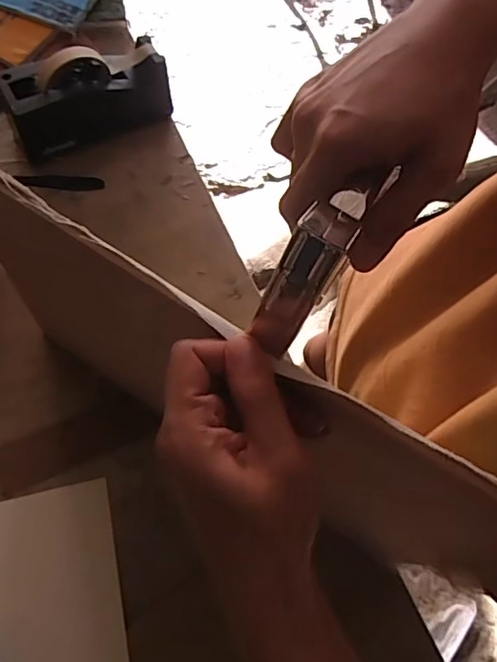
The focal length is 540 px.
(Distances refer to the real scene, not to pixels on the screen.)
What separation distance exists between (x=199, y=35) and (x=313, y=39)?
16.44 inches

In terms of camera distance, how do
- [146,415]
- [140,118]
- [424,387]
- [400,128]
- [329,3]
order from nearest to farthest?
1. [400,128]
2. [424,387]
3. [146,415]
4. [140,118]
5. [329,3]

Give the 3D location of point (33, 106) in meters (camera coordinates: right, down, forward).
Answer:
(-0.245, -0.256, 0.572)

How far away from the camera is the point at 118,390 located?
57.8 cm

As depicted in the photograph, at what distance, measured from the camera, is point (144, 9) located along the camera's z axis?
1742 mm

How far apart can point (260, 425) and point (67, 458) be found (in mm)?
352

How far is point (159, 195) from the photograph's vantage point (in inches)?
25.97

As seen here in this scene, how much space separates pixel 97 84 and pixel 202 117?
1124mm

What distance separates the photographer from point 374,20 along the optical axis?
6.346 ft

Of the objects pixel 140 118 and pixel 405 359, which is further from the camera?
pixel 140 118

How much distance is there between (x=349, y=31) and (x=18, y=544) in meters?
1.995

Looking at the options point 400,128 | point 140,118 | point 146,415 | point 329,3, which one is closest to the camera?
point 400,128

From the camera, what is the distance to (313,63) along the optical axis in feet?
5.884

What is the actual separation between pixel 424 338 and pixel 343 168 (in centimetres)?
20.4

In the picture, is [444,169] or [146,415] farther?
[146,415]

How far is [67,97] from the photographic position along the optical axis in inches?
22.82

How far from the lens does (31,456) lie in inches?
21.33

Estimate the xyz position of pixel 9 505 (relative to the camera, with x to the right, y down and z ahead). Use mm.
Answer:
(-223, 158, 521)

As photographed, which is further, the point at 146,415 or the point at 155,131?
the point at 155,131

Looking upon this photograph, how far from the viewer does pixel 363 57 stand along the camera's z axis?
247 mm

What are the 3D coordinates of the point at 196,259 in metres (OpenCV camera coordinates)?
(-0.063, -0.089, 0.640)

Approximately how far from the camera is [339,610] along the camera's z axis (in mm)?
538

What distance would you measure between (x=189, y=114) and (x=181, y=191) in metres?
1.124
